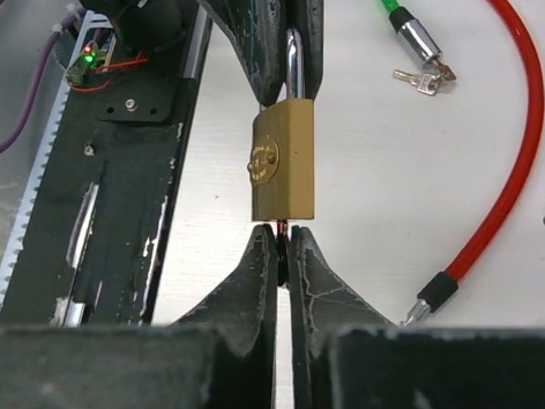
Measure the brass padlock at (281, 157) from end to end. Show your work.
True size ≈ 3.2 cm
Opposite edges: (281, 102), (281, 221)
Apparent size = 221 - 102 = 119 px
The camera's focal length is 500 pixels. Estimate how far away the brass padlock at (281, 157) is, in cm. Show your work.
Depth = focal length · true size / apparent size = 500 · 3.2 / 119 = 13.4 cm
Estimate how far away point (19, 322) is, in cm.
37.4
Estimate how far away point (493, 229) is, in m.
0.36
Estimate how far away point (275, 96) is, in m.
0.14
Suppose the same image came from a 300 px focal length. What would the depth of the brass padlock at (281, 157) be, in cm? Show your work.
Depth = focal length · true size / apparent size = 300 · 3.2 / 119 = 8.1 cm
